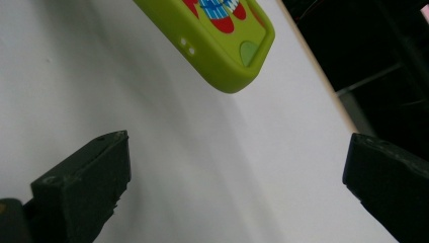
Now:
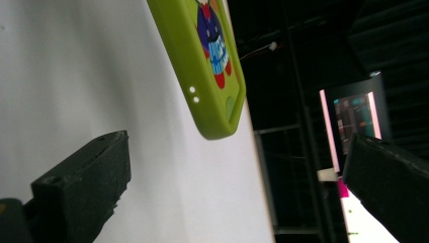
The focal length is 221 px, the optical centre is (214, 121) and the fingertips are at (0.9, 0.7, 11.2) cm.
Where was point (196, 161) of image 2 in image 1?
[261, 131]
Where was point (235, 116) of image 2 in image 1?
[257, 59]
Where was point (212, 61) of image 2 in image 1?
[204, 6]
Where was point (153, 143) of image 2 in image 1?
[205, 122]
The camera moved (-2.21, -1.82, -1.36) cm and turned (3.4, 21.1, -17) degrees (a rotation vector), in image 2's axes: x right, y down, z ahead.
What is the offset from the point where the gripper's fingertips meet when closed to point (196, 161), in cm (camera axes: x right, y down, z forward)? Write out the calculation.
In image 1: (261, 131)
Lens distortion: small
Corrected for the turn = (261, 131) rotated by (-3.4, -21.1, 17) degrees = (173, 145)
Disparity in x = 173 − 196 = -23 px
Pixels from centre = 173 − 214 = -41 px
Depth = (focal length × move right − pixels from centre × move ahead) ÷ disparity = (221 × (-2.21) − (-41) × (-1.36)) ÷ (-23) = (-488.41 − 55.76) ÷ (-23) = -544.17 ÷ (-23) = 23.7 cm
Right of the camera = (x − centre x) × depth ÷ focal length = (196 − 214) × 23.7 ÷ 221 = -1.9 cm
Down from the camera = (y − centre y) × depth ÷ focal length = (161 − 121) × 23.7 ÷ 221 = 4.3 cm
From the fingertips = (right, down, depth) − fingertips = (-1.9, 4.3, 23.7) − (0.9, 0.7, 11.2) = (-2.8, 3.6, 12.5) cm
Between the fingers? no
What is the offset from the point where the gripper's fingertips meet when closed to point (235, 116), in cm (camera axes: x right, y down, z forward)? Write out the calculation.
In image 1: (257, 59)
Lens distortion: small
Corrected for the turn = (257, 59) rotated by (-3.4, -21.1, 17) degrees = (190, 77)
Disparity in x = 190 − 235 = -45 px
Pixels from centre = 190 − 214 = -24 px
Depth = (focal length × move right − pixels from centre × move ahead) ÷ disparity = (221 × (-2.21) − (-24) × (-1.36)) ÷ (-45) = (-488.41 − 32.64) ÷ (-45) = -521.05 ÷ (-45) = 11.6 cm
Right of the camera = (x − centre x) × depth ÷ focal length = (235 − 214) × 11.6 ÷ 221 = 1.1 cm
Down from the camera = (y − centre y) × depth ÷ focal length = (116 − 121) × 11.6 ÷ 221 = -0.3 cm
From the fingertips = (right, down, depth) − fingertips = (1.1, -0.3, 11.6) − (0.9, 0.7, 11.2) = (0.2, -1.0, 0.4) cm
Between the fingers? maybe
